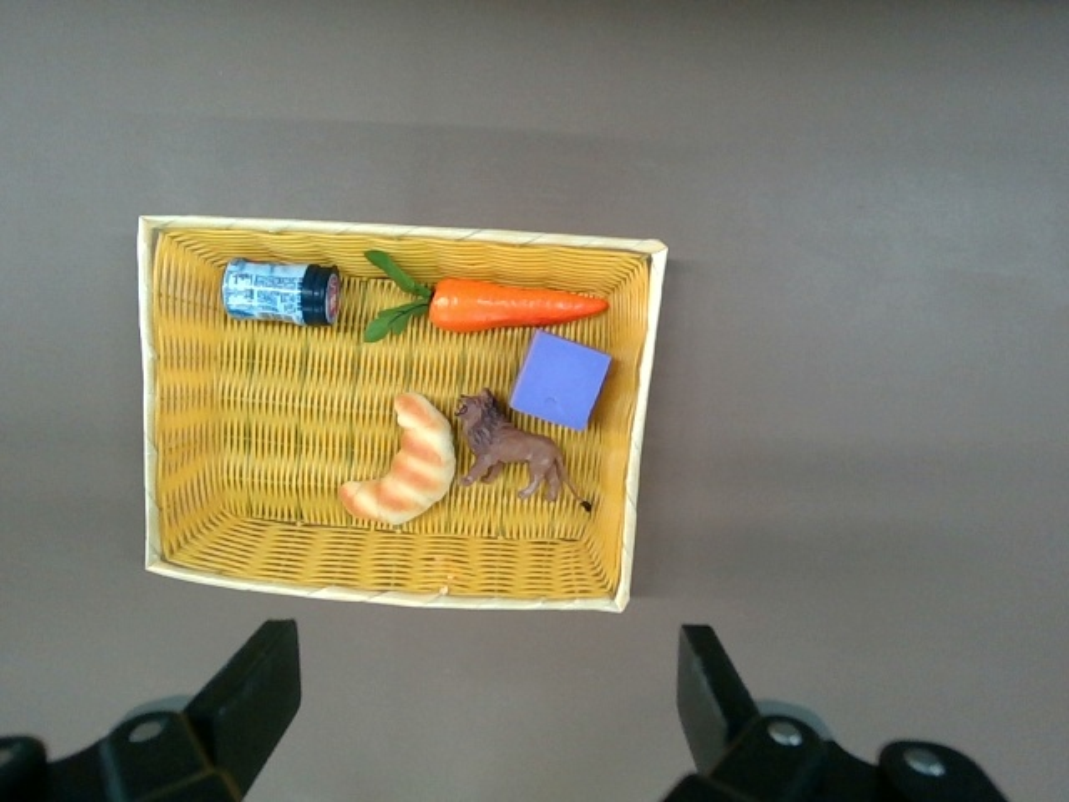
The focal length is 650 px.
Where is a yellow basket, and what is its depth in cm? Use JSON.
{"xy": [264, 413], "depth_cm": 55.6}
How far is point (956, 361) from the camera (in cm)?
55.5
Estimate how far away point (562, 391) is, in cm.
49.4
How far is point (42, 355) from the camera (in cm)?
55.2
